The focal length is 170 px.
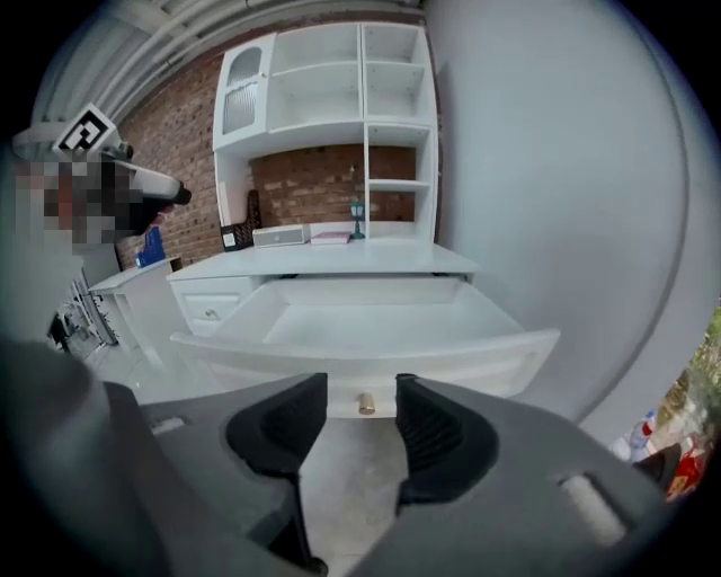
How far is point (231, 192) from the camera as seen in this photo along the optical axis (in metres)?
0.611

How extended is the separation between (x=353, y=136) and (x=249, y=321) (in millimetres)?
882

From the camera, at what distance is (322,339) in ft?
1.176

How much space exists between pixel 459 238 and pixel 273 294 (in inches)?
33.06

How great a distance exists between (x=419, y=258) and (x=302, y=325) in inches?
14.14

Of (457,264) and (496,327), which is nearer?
(496,327)

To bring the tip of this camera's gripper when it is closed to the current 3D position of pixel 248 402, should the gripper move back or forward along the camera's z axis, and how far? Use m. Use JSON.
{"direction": "back", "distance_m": 0.050}

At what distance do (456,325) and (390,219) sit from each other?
0.778 metres

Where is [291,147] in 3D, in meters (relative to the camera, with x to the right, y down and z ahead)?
(-0.378, -0.736, 0.691)

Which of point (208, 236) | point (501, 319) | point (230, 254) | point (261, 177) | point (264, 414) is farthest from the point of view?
point (208, 236)

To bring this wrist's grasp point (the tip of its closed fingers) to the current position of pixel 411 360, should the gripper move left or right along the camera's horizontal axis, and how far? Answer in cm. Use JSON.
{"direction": "right", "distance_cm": 5.8}

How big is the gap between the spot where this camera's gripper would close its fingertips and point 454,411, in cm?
6.7

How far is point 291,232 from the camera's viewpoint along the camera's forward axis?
688 millimetres

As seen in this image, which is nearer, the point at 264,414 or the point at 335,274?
the point at 264,414

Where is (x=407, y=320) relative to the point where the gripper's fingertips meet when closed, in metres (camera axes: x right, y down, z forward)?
(0.115, 0.028, 0.306)

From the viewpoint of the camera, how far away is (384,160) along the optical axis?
0.825 m

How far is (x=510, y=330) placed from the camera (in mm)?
250

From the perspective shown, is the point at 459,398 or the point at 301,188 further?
the point at 301,188

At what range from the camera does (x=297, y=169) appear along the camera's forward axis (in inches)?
32.69

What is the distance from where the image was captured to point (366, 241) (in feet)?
2.334

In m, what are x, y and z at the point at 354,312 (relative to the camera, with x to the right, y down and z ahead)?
(-0.025, 0.065, 0.445)

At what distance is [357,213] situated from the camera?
0.762 metres

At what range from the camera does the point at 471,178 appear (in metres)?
0.594

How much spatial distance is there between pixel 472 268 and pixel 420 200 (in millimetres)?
518

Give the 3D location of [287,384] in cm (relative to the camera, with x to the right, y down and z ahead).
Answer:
(-4.2, 5.4, 8.2)

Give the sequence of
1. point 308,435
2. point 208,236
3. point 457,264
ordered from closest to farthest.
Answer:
point 308,435, point 457,264, point 208,236

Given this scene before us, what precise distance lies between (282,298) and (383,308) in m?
0.289
